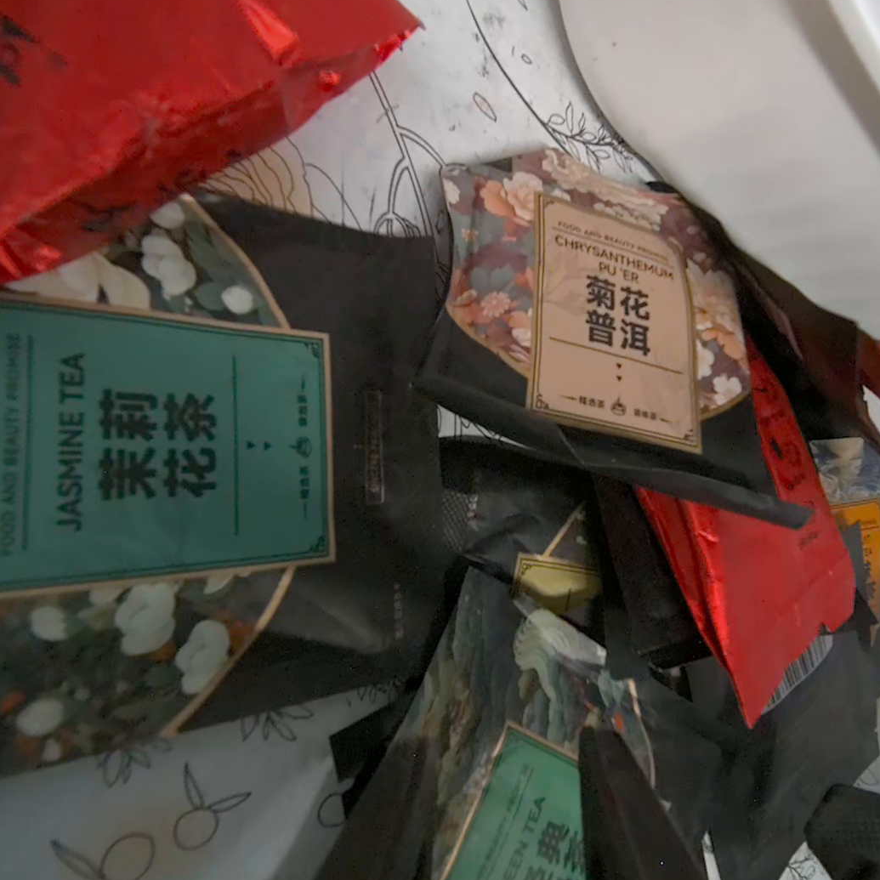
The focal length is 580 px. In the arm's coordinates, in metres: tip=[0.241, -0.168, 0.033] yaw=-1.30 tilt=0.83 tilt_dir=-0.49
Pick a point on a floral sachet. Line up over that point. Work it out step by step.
Floral sachet: at (614, 316)
Where the gripper would land: (458, 734)
Offset right in the picture ≈ 0.027 m
Offset up in the picture ≈ 0.074 m
Picture right, in the arm's axes = (cos(yaw), sin(yaw)) = (cos(-1.30), sin(-1.30)) = (0.267, -0.964)
Picture up, in the arm's axes = (-sin(yaw), cos(yaw)) = (0.964, 0.267)
Move = offset right × picture right + offset up × picture up = 0.027 × (0.267, -0.964) + 0.074 × (0.964, 0.267) = (0.079, -0.006) m
Goal = tip + move = (0.241, -0.168) + (0.079, -0.006) = (0.320, -0.174) m
Length of the move = √(0.079² + (-0.006)²) = 0.079 m
Lined up before moving (within 0.02 m)? 0.079 ≥ 0.02, so no
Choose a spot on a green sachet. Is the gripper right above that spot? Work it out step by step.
Green sachet: at (512, 839)
Where the gripper would land: (458, 734)
Offset right in the picture ≈ 0.011 m
Offset up in the picture ≈ -0.020 m
Picture right, in the arm's axes = (cos(yaw), sin(yaw)) = (cos(-1.30), sin(-1.30)) = (0.267, -0.964)
Picture up, in the arm's axes = (-sin(yaw), cos(yaw)) = (0.964, 0.267)
Move = offset right × picture right + offset up × picture up = 0.011 × (0.267, -0.964) + (-0.020) × (0.964, 0.267) = (-0.016, -0.016) m
Goal = tip + move = (0.241, -0.168) + (-0.016, -0.016) = (0.225, -0.184) m
Length of the move = √((-0.016)² + (-0.016)²) = 0.023 m
Lined up (within 0.02 m)? 0.023 ≥ 0.02, so no
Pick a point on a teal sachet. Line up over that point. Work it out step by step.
Teal sachet: at (133, 448)
Where the gripper would land: (458, 734)
Offset right in the picture ≈ -0.052 m
Offset up in the picture ≈ 0.047 m
Picture right, in the arm's axes = (cos(yaw), sin(yaw)) = (cos(-1.30), sin(-1.30)) = (0.267, -0.964)
Picture up, in the arm's axes = (-sin(yaw), cos(yaw)) = (0.964, 0.267)
Move = offset right × picture right + offset up × picture up = -0.052 × (0.267, -0.964) + 0.047 × (0.964, 0.267) = (0.031, 0.063) m
Goal = tip + move = (0.241, -0.168) + (0.031, 0.063) = (0.272, -0.105) m
Length of the move = √(0.031² + 0.063²) = 0.070 m
Lined up before moving (within 0.02 m)? 0.070 ≥ 0.02, so no
